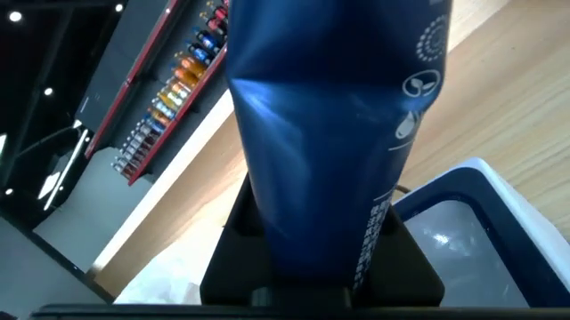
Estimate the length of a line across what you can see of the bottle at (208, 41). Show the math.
True span ≈ 20.8 cm
Edge pixels: (192, 28), (219, 50)
Span in pixels = √((219 - 192)² + (50 - 28)²) = 35 px
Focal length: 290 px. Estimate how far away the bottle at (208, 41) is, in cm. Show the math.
Depth = focal length · true span / span in pixels = 290 · 20.8 / 35 = 172.3 cm
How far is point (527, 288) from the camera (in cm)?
10.1
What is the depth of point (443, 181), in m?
0.157
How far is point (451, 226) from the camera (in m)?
0.139
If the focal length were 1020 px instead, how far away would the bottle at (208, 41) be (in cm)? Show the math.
Depth = focal length · true span / span in pixels = 1020 · 20.8 / 35 = 606.2 cm
